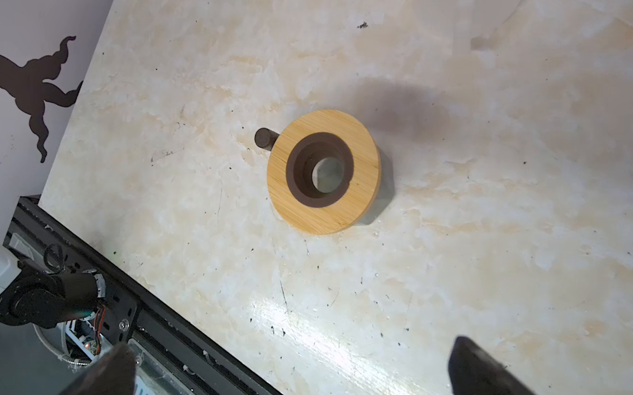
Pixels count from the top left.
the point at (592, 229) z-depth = 29cm
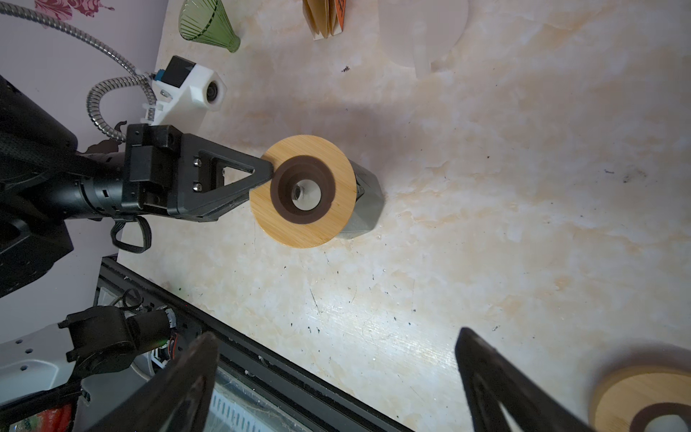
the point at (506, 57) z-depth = 27cm
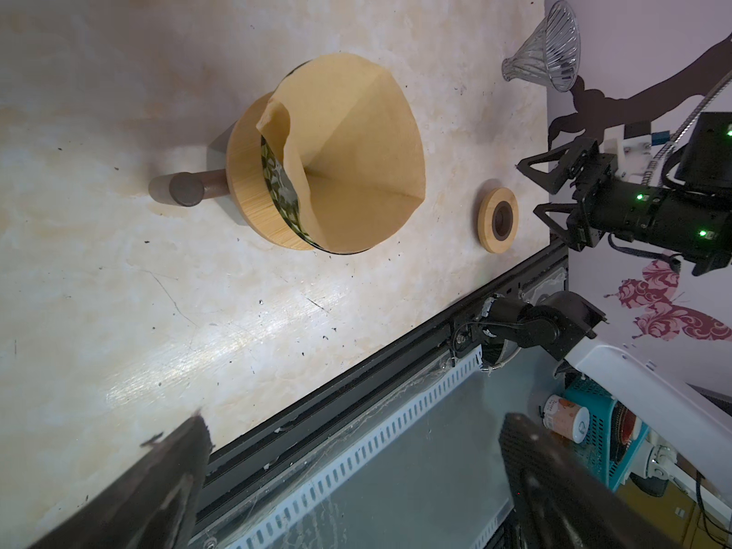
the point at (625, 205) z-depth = 35cm
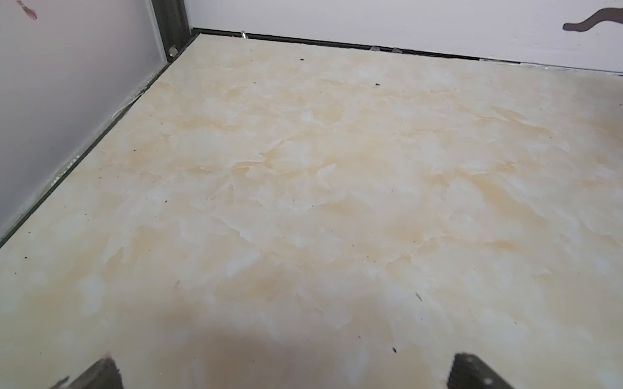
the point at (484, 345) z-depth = 19cm
